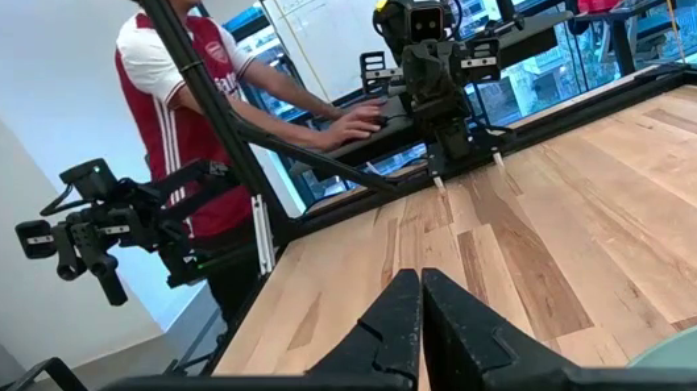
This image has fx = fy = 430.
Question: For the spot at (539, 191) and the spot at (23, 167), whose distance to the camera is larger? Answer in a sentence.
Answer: It would be the spot at (23, 167).

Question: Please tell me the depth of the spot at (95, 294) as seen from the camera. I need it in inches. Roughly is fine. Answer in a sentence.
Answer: The spot at (95, 294) sits about 118 in away.

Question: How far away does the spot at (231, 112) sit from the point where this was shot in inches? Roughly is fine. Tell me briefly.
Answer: 31 in.

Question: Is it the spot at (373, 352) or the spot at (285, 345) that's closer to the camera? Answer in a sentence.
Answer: It's the spot at (373, 352).

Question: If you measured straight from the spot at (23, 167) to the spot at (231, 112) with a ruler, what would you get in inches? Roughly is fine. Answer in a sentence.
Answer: The distance is about 103 in.

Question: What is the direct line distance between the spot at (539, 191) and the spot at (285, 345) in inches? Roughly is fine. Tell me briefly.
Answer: ~15 in

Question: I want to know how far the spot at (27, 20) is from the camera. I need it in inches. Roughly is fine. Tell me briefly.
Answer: Roughly 109 in from the viewpoint.

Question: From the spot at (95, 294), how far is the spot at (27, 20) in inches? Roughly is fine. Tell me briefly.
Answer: About 69 in.

